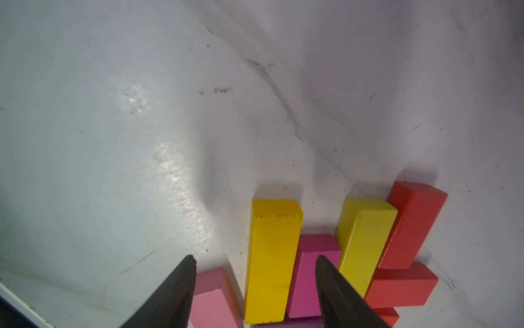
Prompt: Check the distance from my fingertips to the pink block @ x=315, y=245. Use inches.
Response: I'd put it at 1.9 in.

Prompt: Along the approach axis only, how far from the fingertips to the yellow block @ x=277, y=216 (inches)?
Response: 0.7 in.

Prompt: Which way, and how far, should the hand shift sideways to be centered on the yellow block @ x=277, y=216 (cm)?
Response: Roughly 1.1 cm right for the yellow block @ x=277, y=216.

